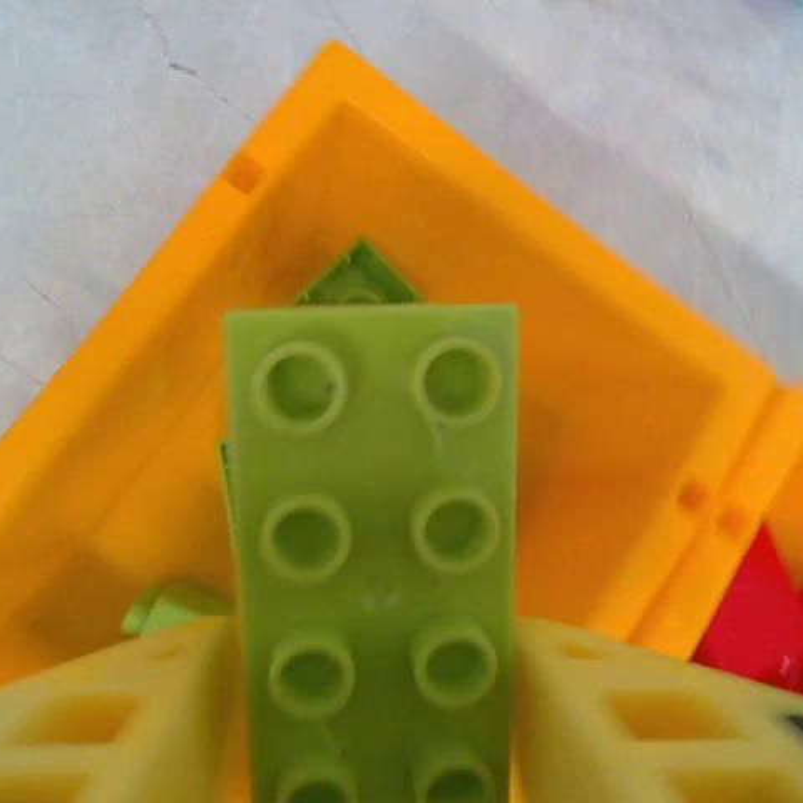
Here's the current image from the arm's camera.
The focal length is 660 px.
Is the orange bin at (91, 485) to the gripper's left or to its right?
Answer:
Left.
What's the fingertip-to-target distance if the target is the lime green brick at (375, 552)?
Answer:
1.1 in.
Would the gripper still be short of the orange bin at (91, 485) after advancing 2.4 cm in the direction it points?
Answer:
Yes.
